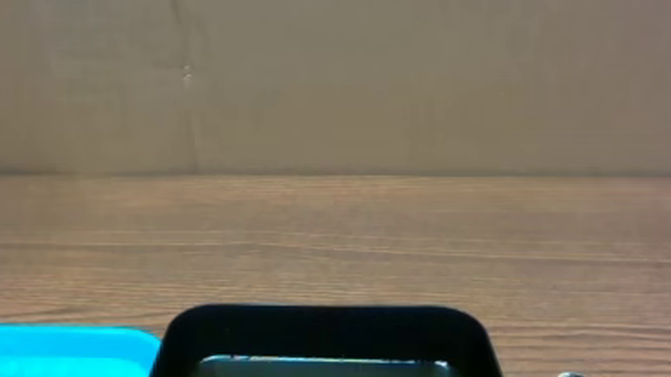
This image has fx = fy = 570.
the spot at pixel (617, 52) depth (millimetres) = 589
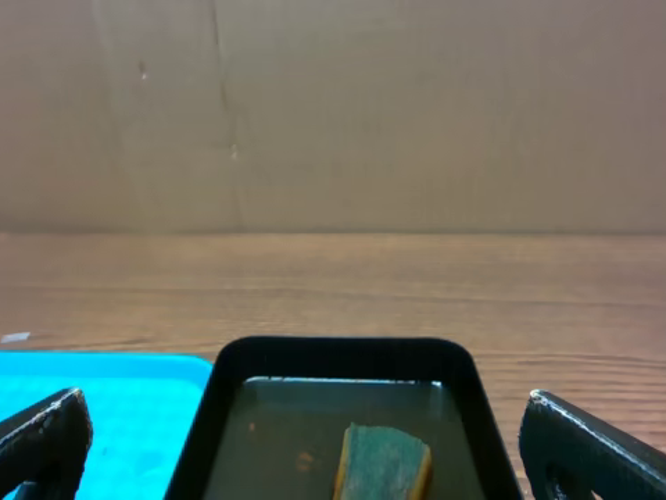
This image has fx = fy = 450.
the spot at pixel (329, 215) depth (millimetres) = 641
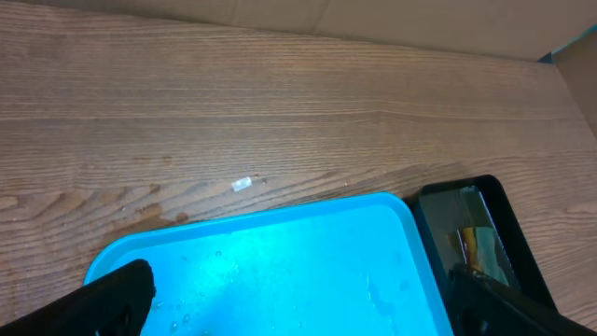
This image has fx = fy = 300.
the spot at pixel (109, 125) depth (millimetres) = 361
